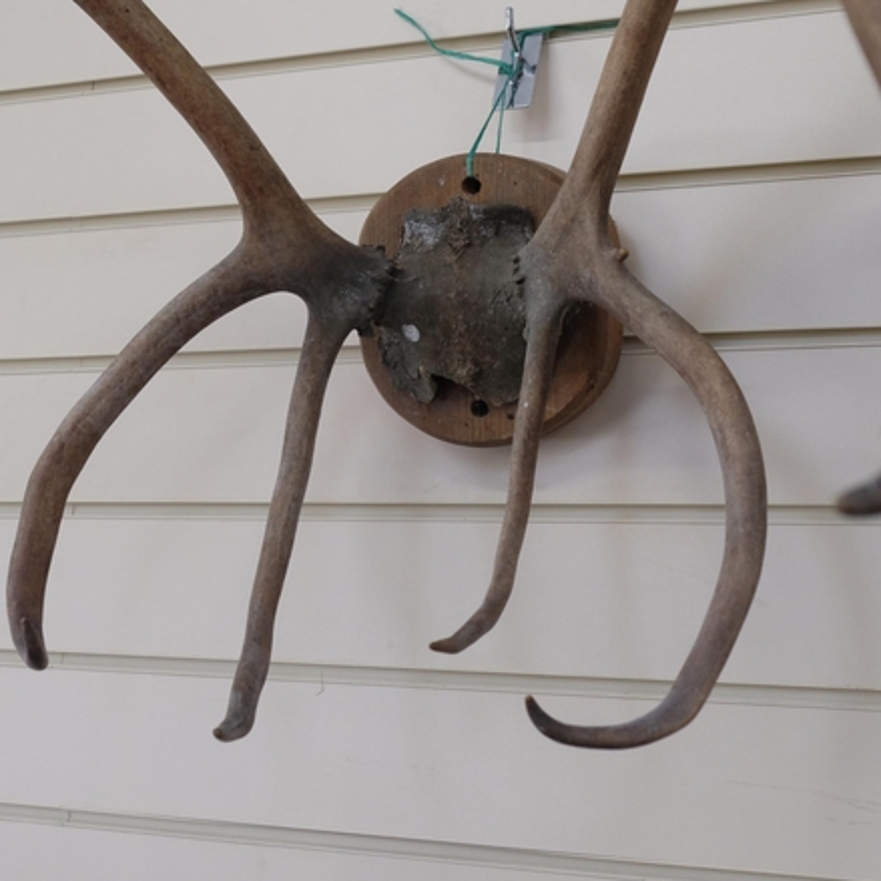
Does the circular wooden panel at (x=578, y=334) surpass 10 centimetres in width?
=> yes
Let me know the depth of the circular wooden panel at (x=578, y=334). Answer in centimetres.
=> 102.9 centimetres
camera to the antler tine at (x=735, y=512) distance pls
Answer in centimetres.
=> 83.9 centimetres
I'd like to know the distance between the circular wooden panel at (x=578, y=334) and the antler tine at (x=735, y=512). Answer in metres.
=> 0.222 metres
